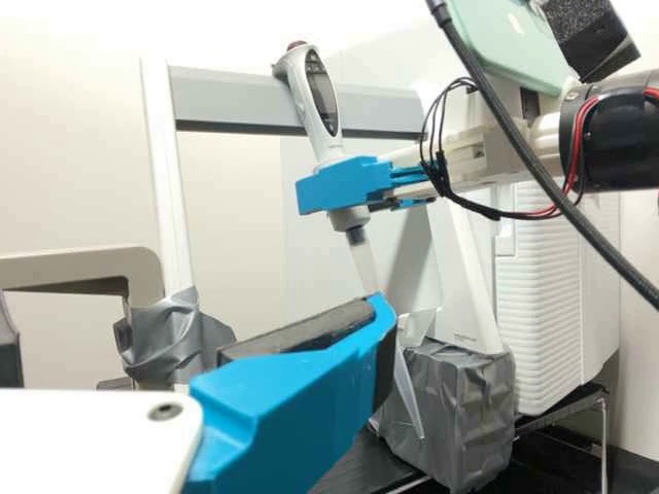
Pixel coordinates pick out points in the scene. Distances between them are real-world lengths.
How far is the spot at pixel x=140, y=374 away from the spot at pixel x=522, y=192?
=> 38.3 cm
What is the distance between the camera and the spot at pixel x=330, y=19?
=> 106.0 cm
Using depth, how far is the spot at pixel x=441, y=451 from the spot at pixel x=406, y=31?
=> 44.5 cm
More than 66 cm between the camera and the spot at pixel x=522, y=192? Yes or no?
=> no
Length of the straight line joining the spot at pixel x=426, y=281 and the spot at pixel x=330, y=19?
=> 80.1 cm
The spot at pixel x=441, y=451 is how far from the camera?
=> 41.4 cm
